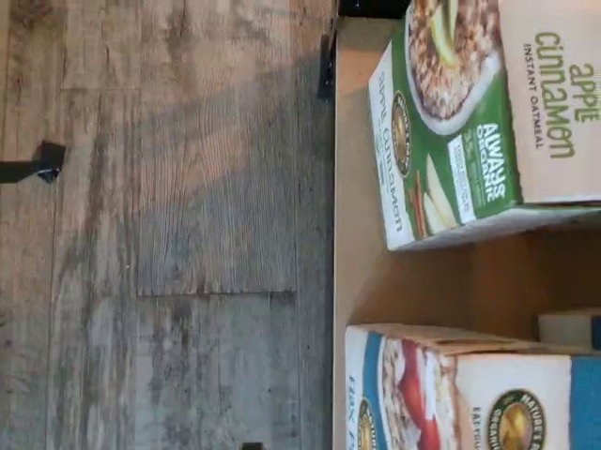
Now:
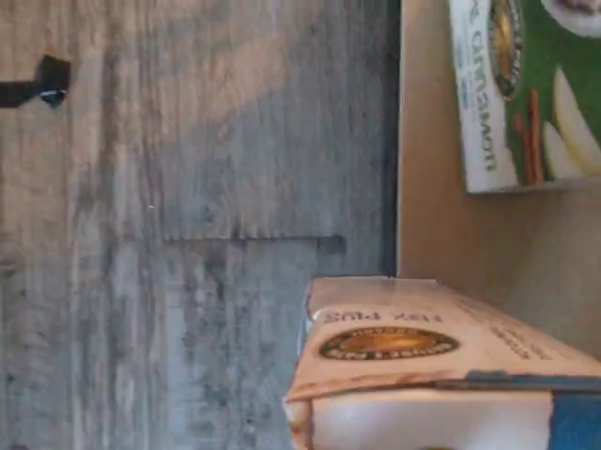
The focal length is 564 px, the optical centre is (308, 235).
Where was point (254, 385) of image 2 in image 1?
[212, 426]
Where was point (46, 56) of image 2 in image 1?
[44, 141]
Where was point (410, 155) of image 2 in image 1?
[343, 221]
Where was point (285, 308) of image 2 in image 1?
[242, 355]
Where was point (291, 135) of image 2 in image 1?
[250, 207]
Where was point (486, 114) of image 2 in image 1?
[394, 188]
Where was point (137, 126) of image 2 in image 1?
[119, 198]
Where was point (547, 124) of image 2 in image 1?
[425, 194]
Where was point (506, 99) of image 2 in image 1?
[404, 177]
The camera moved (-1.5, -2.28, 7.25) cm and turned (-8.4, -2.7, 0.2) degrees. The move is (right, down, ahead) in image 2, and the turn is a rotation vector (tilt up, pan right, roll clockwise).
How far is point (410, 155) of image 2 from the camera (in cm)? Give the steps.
Match in image 1: (343, 221)
Lens distortion: small
With the camera's turn undone = (343, 221) rotated by (8.4, 2.7, -0.2) degrees = (370, 137)
Shift in x = 370 - 410 = -40 px
Pixels from centre = 370 - 308 = 62 px
Depth = (focal length * move right - pixels from centre * move ahead) / shift = (564 * (-1.5) - 62 * 7.25) / (-40) = (-846 - 449.5) / (-40) = -1295.5 / (-40) = 32.4 cm
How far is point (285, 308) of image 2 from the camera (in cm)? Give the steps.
Match in image 1: (242, 355)
Lens distortion: small
With the camera's turn undone = (242, 355) rotated by (8.4, 2.7, -0.2) degrees = (270, 270)
Shift in y = 270 - 308 = -38 px
Pixels from centre = 270 - 235 = 35 px
Depth = (focal length * move down - pixels from centre * move ahead) / shift = (564 * (-2.28) - 35 * 7.25) / (-38) = (-1285.92 - 253.75) / (-38) = -1539.67 / (-38) = 40.5 cm
